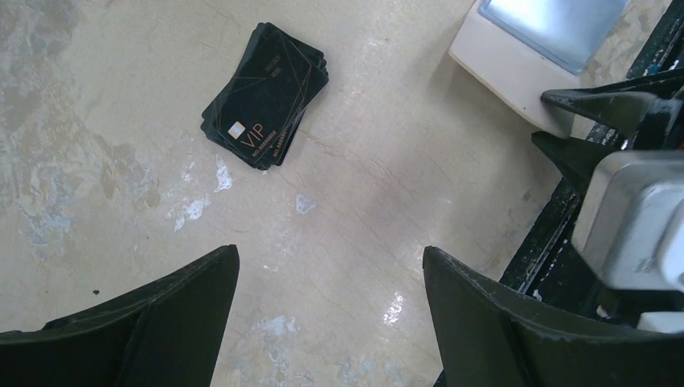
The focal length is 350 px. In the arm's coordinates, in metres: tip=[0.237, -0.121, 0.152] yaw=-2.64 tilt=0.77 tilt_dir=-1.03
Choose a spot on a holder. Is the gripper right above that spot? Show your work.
Holder: at (516, 68)
Where the gripper would land: (340, 212)
Error right in the image ≈ 0.135 m
Error up in the image ≈ 0.114 m
Image right, in the arm's axes = (cos(yaw), sin(yaw)) = (cos(-2.64), sin(-2.64)) = (-0.877, -0.481)
Image up, in the arm's axes = (-sin(yaw), cos(yaw)) = (0.481, -0.877)
Move = error right · image right + error up · image up = 0.135 · (-0.877, -0.481) + 0.114 · (0.481, -0.877) = (-0.064, -0.165) m
New position = tip + move = (0.237, -0.121) + (-0.064, -0.165) = (0.173, -0.286) m
Distance to move = √((-0.064)² + (-0.165)²) = 0.177 m
Lined up (within 0.02 m)? 0.177 ≥ 0.02, so no
